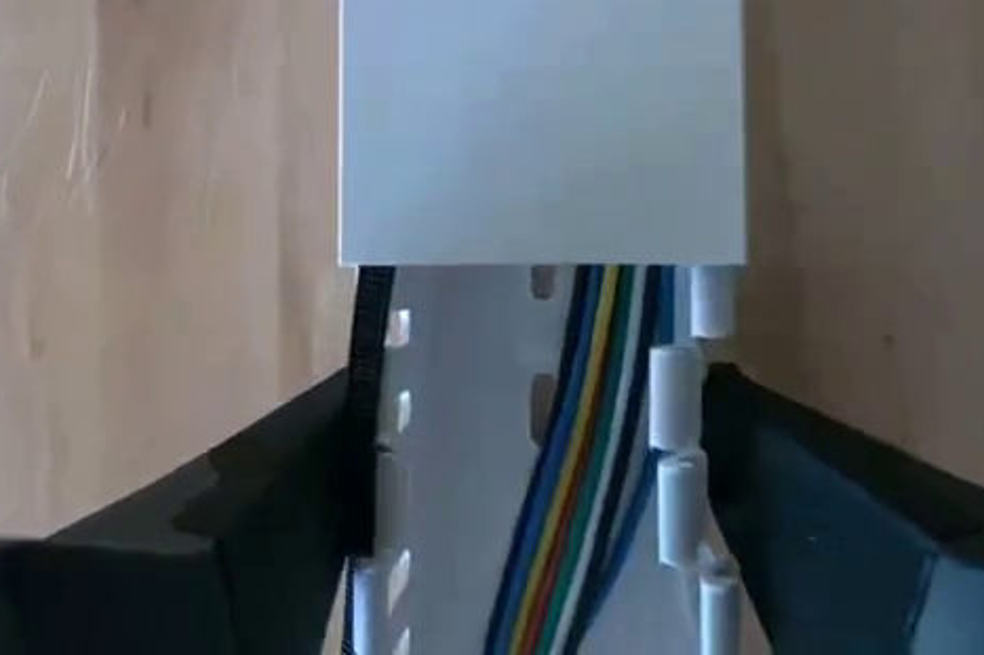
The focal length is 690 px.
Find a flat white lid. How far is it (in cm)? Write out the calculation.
Position in the image: (540, 74)
Edge pixels: (340, 81), (744, 81)
Apparent size = 744 - 340 = 404 px
Real size ≈ 5.1 cm
Depth = focal length * real size / apparent size = 690 * 5.1 / 404 = 8.7 cm
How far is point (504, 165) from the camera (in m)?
0.086
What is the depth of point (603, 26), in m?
0.085
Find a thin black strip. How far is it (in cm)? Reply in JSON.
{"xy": [369, 394], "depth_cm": 9.5}
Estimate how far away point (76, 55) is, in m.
0.155
